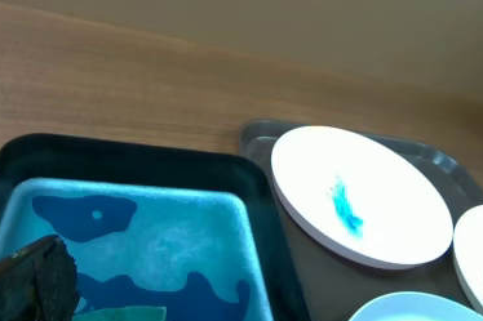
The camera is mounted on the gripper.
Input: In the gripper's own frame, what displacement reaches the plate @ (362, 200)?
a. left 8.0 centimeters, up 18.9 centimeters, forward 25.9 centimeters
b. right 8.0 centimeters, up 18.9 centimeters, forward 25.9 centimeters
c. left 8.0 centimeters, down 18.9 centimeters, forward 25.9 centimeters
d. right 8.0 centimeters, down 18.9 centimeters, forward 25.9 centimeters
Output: d.
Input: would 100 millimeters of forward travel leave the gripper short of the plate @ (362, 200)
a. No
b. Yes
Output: b.
